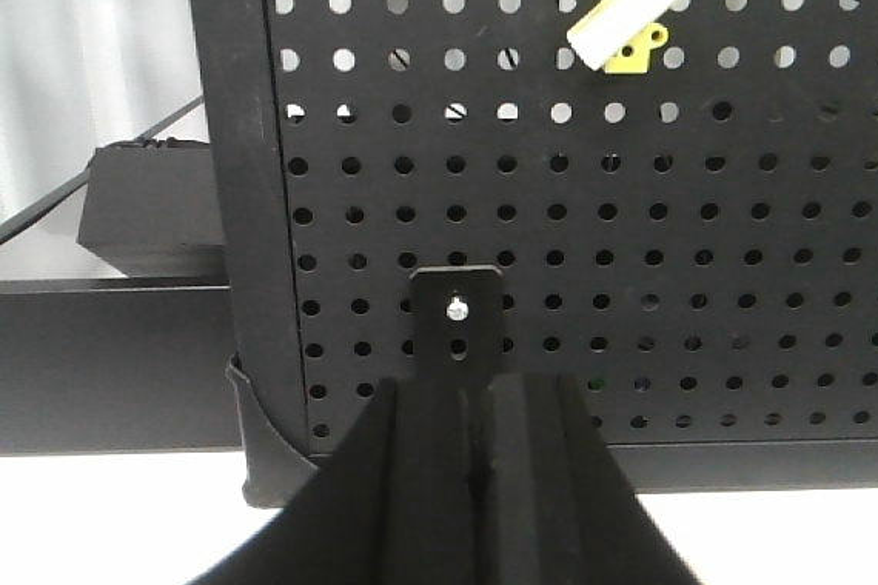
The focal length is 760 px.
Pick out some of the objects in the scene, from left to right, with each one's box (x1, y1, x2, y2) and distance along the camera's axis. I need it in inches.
- black metal beam: [0, 279, 240, 456]; 11.3 in
- black metal bracket: [226, 357, 317, 508]; 10.6 in

